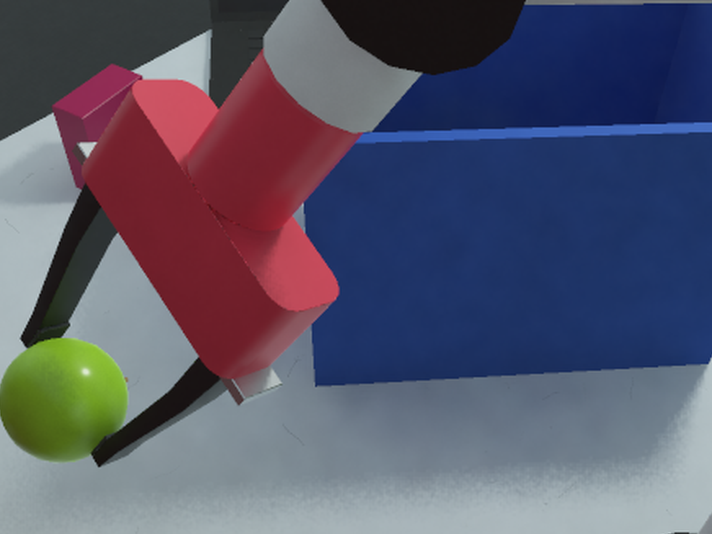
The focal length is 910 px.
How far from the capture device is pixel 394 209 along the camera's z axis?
549 millimetres

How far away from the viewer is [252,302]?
34.3 cm

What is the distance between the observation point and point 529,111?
29.07 inches

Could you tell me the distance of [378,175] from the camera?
0.53 meters

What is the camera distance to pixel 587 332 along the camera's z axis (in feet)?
2.11

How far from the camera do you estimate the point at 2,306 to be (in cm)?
72.5

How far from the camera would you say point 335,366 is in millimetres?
652

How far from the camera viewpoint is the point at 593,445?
2.061 feet

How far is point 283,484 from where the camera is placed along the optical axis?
1.999 ft
